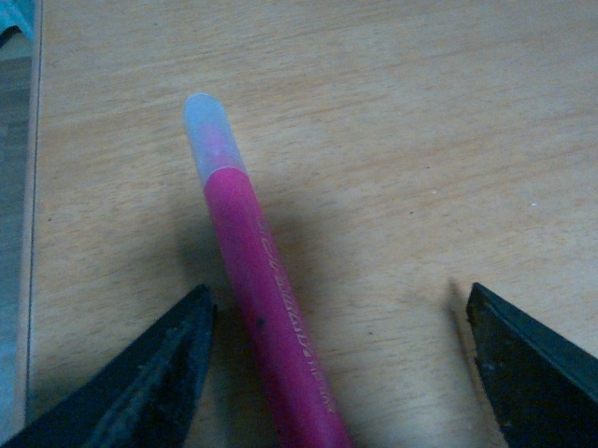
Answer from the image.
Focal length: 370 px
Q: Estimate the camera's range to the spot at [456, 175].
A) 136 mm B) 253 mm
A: A
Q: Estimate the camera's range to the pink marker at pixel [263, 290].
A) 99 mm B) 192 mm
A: A
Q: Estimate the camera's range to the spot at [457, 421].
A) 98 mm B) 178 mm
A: A
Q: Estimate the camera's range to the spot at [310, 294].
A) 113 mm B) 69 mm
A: A
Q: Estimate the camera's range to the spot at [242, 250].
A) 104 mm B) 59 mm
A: A
